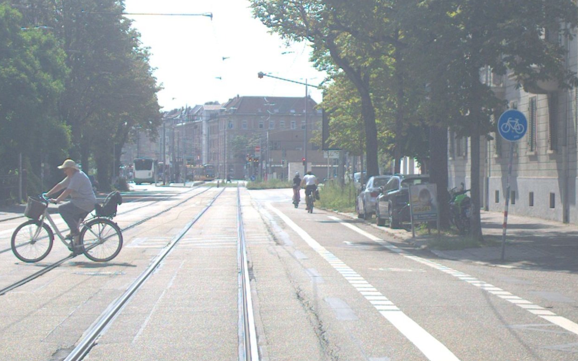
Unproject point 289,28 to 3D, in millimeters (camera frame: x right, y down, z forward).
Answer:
(22, -5487, 57769)

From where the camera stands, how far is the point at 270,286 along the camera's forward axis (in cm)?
2114

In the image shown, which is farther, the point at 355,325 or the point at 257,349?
the point at 355,325

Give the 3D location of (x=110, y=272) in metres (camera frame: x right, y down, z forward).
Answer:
(-2.65, 1.36, 23.57)

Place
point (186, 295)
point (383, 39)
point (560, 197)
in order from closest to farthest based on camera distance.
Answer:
point (186, 295)
point (383, 39)
point (560, 197)

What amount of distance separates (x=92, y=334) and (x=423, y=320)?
358 cm

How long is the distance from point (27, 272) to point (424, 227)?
19.0 m

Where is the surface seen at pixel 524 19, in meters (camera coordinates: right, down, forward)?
(4.98, -3.38, 33.60)

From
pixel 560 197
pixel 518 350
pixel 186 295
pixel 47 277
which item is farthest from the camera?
pixel 560 197

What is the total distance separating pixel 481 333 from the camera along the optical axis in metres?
15.2

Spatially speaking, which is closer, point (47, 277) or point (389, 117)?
point (47, 277)

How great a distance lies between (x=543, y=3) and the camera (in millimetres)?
31696

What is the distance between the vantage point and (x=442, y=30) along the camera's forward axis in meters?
33.6

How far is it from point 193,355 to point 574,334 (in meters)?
4.33

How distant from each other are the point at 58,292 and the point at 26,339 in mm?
5418

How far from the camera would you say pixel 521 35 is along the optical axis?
31799mm

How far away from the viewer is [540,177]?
2007 inches

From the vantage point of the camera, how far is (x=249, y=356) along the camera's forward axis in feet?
43.8

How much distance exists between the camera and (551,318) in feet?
56.4

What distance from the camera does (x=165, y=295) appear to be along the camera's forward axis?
19111mm

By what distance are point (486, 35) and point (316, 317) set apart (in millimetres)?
19483

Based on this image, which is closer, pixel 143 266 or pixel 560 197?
pixel 143 266

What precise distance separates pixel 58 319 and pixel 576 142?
31.4 metres
